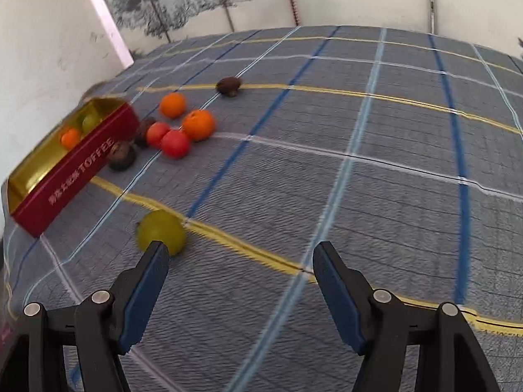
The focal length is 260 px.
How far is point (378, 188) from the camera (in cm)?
17.5
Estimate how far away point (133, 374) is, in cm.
12.3
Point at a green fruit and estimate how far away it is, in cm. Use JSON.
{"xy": [159, 225], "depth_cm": 17.4}
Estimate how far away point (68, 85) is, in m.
1.454
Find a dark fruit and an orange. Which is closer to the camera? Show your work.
Dark fruit: at (122, 153), depth ≈ 28.6 cm
Orange: at (173, 105), depth ≈ 32.9 cm
Comparison: 28.6 < 32.9
Answer: dark fruit
